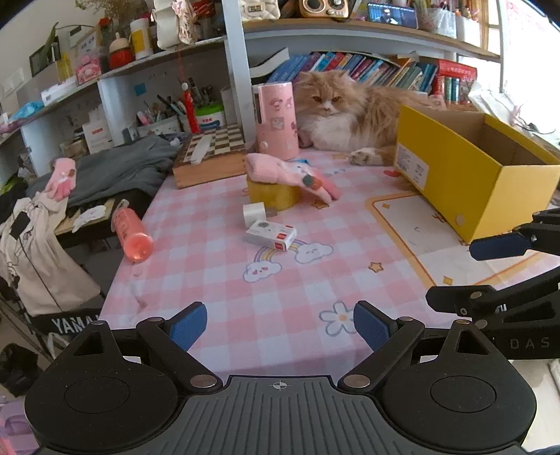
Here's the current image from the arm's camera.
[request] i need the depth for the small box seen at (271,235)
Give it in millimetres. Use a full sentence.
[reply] Along the camera's viewing axis, the small box seen at (271,235) is 306 millimetres out.
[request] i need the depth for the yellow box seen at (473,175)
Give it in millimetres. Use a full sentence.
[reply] Along the camera's viewing axis, the yellow box seen at (473,175) is 241 millimetres out.
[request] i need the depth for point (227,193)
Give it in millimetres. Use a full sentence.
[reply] Along the camera's viewing axis, point (227,193) is 435 millimetres out.
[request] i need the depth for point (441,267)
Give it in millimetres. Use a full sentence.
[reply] Along the camera's viewing axis, point (441,267) is 254 millimetres out.
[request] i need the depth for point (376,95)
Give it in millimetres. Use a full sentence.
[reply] Along the camera's viewing axis, point (376,95) is 501 millimetres out.
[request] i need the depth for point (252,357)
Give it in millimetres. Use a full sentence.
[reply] Along the camera's viewing axis, point (252,357) is 203 millimetres out.
